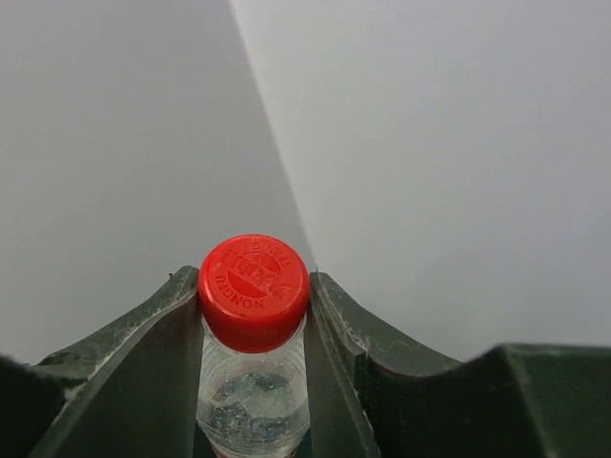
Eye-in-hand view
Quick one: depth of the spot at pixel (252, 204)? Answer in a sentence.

Measured from the camera, the spot at pixel (252, 204) is 580 mm away.

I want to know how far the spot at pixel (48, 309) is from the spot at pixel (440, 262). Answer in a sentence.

The vector from the spot at pixel (48, 309) to the spot at pixel (440, 262) has a length of 423 mm.

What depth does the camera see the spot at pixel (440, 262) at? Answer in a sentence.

The picture puts the spot at pixel (440, 262) at a depth of 467 mm.

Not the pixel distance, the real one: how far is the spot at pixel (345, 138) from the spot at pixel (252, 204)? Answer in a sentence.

distance from the spot at pixel (345, 138) to the spot at pixel (252, 204) is roughly 168 mm

